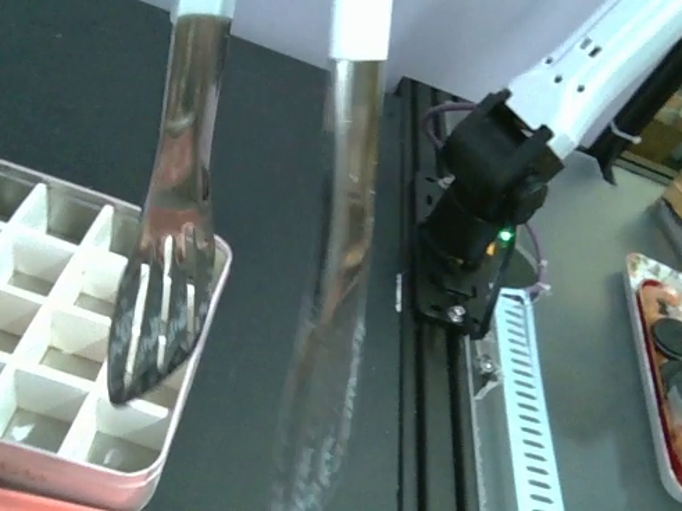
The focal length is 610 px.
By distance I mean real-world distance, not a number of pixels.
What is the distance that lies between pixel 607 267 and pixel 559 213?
0.084 m

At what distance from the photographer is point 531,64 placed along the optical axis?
790mm

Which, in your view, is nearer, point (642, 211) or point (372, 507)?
point (372, 507)

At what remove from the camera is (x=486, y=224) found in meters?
0.523

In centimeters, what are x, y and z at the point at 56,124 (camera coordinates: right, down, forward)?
(-24.4, -11.2, 51.1)

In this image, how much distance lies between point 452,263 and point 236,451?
0.887 feet

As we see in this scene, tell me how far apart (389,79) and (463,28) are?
0.354 ft

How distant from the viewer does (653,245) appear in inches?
29.12

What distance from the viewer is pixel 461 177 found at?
19.98 inches

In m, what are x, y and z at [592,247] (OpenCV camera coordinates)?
(0.278, -0.008, 0.684)

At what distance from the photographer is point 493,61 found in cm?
78.9

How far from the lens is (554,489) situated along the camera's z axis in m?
0.440

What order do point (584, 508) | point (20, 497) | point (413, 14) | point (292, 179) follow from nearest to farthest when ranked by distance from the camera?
point (20, 497), point (584, 508), point (292, 179), point (413, 14)

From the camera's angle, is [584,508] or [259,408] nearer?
[259,408]

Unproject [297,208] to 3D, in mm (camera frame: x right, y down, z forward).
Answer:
(-40, -42, 551)

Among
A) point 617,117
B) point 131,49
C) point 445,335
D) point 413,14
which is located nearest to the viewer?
point 445,335

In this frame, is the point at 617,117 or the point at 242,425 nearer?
the point at 242,425

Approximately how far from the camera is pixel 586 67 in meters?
0.481

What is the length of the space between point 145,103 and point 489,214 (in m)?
0.335

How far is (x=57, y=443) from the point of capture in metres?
0.327

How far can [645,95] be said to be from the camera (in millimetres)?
781

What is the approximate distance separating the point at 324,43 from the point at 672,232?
0.477 meters

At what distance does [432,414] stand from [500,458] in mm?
58
